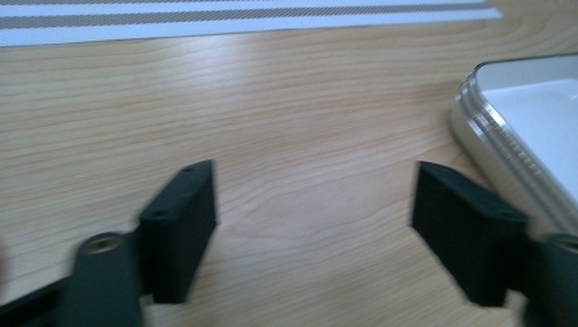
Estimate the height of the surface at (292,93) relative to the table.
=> It's 0.000 m up.
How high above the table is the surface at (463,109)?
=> It's 0.020 m up.
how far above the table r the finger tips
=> The drop is 0.026 m.
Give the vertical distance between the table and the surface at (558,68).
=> It's 0.023 m up.
